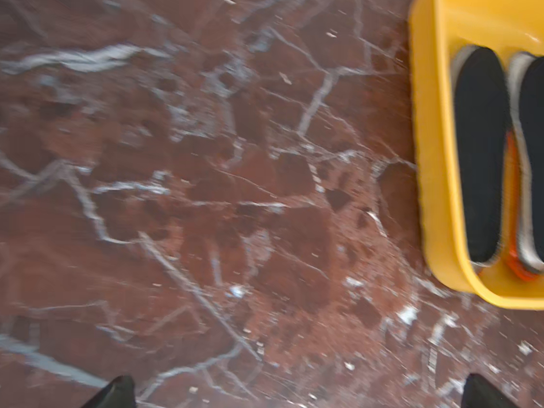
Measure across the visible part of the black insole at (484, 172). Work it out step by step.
Real span ≈ 22.9 cm
Endpoints: (479, 48), (488, 260)
Span in the image = √((488 - 479)² + (260 - 48)²) = 212 px
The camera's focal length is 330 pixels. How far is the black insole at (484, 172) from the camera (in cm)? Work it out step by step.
Distance = focal length × real span / span in the image = 330 × 22.9 / 212 = 35.6 cm
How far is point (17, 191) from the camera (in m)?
0.246
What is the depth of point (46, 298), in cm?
24.0
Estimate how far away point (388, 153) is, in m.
0.357
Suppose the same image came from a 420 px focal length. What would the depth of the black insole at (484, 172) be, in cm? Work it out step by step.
Distance = focal length × real span / span in the image = 420 × 22.9 / 212 = 45.4 cm
